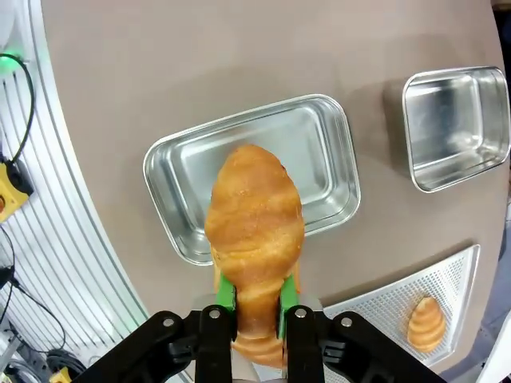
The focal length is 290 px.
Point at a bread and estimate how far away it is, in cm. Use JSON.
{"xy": [254, 221], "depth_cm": 11.5}
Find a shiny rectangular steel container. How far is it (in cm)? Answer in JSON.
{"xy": [304, 129], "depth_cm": 29.1}
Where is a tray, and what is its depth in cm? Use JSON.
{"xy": [387, 306], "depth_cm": 39.5}
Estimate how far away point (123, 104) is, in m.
0.267
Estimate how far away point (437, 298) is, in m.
0.408
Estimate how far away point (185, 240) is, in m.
0.281
